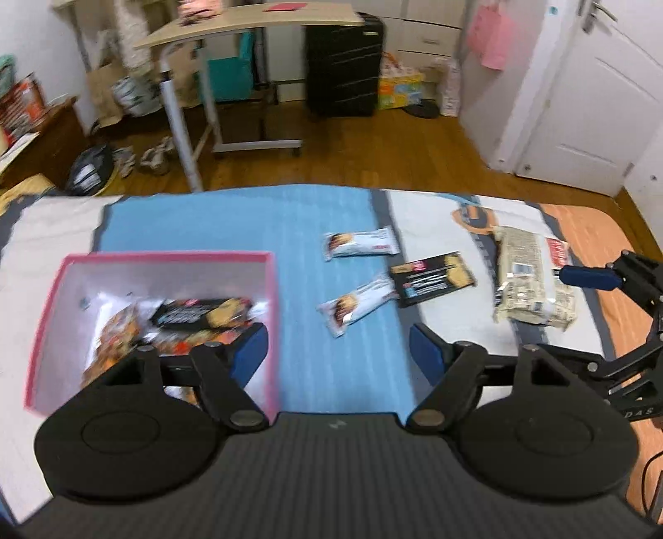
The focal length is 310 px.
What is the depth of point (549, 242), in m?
0.415
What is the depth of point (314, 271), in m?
0.425
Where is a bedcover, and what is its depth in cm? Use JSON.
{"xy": [257, 224], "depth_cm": 46.7}
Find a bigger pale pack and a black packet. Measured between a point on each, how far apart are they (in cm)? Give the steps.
Bigger pale pack: at (533, 286), depth ~ 37.2 cm
Black packet: at (433, 277), depth ~ 39.8 cm
Offset in the image plane ~ 14.8 cm
Depth offset = 39.8 - 37.2 = 2.6 cm
Total distance = sqrt(offset in the image plane**2 + depth offset**2) = sqrt(14.8**2 + 2.6**2) = 15.0 cm
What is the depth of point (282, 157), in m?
1.264
